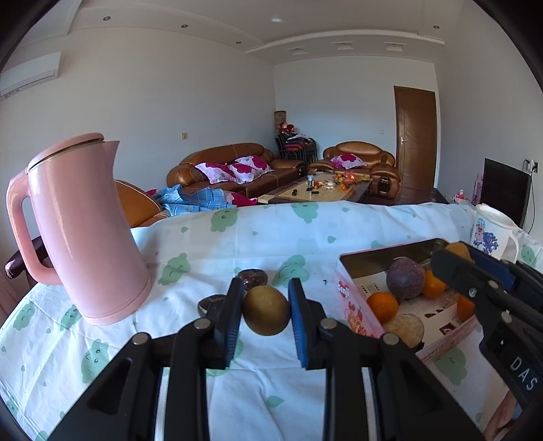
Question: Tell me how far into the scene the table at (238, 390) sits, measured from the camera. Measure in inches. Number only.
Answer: 5

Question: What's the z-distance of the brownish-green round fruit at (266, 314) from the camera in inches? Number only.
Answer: 4

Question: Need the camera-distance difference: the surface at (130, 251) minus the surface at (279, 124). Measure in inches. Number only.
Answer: -152

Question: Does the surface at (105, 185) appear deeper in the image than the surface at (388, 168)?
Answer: no

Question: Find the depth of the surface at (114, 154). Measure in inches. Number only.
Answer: 8

